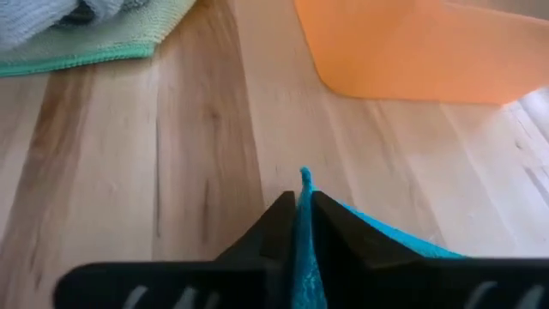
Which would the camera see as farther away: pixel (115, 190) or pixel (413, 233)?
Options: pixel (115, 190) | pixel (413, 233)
pixel (413, 233)
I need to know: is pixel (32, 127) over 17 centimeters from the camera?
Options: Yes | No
No
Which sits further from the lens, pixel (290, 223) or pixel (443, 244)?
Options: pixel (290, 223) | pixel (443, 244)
pixel (443, 244)
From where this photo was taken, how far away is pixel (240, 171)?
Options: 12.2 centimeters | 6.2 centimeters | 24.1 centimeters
12.2 centimeters
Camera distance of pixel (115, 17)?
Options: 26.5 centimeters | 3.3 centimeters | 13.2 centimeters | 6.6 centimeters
13.2 centimeters
